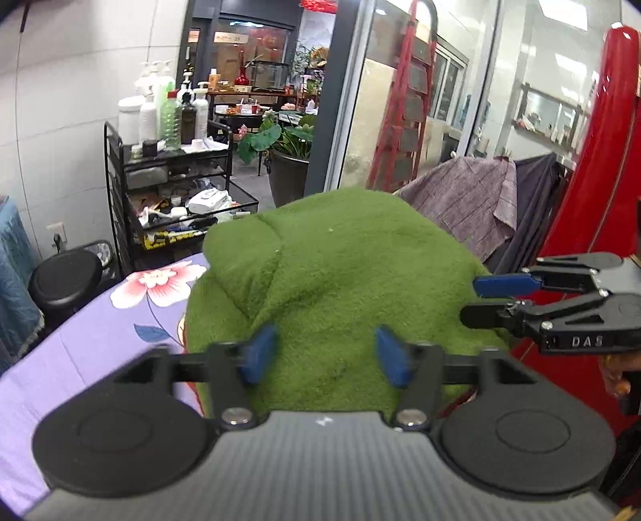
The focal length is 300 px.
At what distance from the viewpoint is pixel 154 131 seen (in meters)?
0.703

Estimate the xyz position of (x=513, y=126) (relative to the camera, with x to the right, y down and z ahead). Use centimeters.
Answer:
(179.2, -124.9, 218.3)

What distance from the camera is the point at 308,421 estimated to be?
2.33 inches

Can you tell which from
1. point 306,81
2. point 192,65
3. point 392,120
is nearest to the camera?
point 392,120

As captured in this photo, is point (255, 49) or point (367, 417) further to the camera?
point (255, 49)

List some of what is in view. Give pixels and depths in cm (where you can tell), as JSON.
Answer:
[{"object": "potted plant", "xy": [285, 156], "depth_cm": 185.1}, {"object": "red ladder", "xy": [401, 108], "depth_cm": 176.3}, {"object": "mauve cloth", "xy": [465, 200], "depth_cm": 110.6}, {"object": "green garment", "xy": [341, 281]}]

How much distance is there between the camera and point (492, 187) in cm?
104.3

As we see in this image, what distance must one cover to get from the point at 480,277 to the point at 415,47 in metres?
2.076

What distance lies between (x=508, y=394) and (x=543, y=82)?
3.122m

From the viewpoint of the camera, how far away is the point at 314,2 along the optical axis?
2.150 meters

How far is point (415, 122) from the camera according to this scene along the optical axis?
193.9 cm

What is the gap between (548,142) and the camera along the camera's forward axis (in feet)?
6.439

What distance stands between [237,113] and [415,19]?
2017 mm

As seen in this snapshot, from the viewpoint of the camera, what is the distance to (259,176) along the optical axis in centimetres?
259.8

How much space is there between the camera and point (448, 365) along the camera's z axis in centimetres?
8.7

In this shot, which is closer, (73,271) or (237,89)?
(73,271)

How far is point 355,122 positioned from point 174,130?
115.0 cm

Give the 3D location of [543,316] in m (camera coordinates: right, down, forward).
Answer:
(0.142, 0.037, 0.151)
